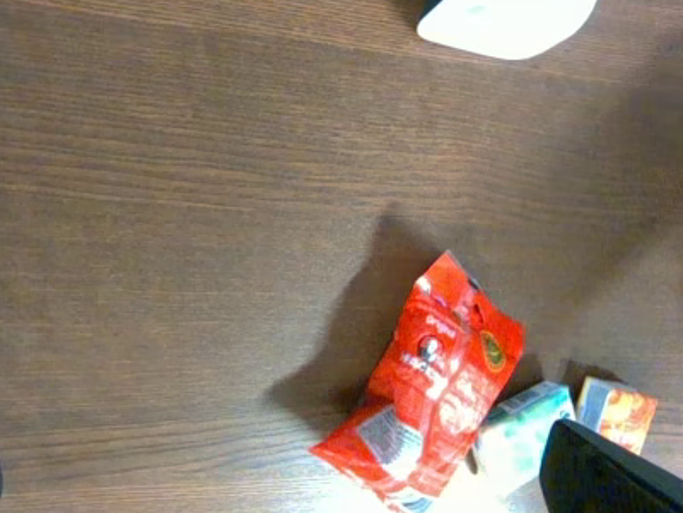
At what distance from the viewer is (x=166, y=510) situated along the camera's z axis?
0.343 meters

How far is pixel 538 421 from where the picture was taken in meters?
0.399

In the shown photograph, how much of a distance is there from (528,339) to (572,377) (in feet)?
0.172

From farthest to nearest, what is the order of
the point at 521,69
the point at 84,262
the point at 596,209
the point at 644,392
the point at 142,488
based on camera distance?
1. the point at 644,392
2. the point at 596,209
3. the point at 521,69
4. the point at 142,488
5. the point at 84,262

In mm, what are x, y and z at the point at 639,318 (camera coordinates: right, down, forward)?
(230, 49, 460)

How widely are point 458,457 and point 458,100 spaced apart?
23.6cm

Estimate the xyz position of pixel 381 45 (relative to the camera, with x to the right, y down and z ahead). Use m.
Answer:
(0.025, -0.136, 0.363)

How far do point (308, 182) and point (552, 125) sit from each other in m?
0.186

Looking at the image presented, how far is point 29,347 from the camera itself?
0.306 meters

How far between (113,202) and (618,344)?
1.276ft

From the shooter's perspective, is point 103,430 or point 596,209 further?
point 596,209

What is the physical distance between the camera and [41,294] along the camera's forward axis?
0.306m

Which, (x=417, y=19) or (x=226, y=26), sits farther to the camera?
(x=417, y=19)

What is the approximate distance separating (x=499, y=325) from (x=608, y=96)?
0.633 ft

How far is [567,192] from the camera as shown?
1.393ft

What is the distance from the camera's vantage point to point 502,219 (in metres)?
0.408

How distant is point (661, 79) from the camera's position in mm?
443

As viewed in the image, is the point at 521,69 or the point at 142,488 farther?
the point at 521,69

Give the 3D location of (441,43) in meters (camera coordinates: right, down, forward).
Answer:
(0.065, -0.141, 0.377)

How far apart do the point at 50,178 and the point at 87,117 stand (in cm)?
4.2

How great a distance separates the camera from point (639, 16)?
43.0cm

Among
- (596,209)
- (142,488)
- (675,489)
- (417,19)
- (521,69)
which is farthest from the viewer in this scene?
(596,209)

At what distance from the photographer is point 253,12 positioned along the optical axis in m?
0.332
